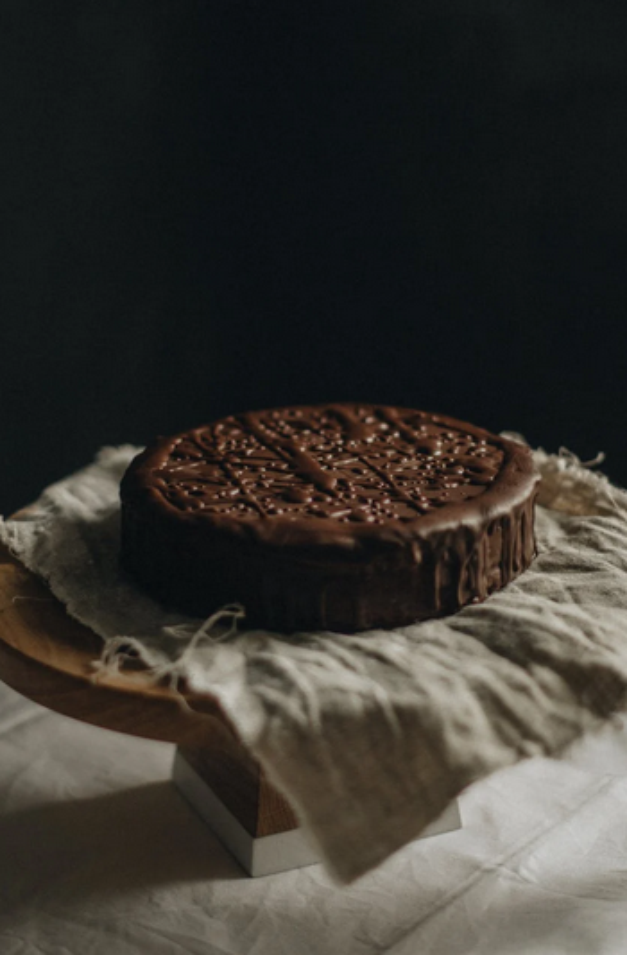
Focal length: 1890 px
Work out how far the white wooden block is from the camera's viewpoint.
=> 92.4 cm
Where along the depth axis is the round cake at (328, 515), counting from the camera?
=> 88.3 cm
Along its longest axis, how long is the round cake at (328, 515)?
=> 19.4 cm
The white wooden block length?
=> 13.8 cm
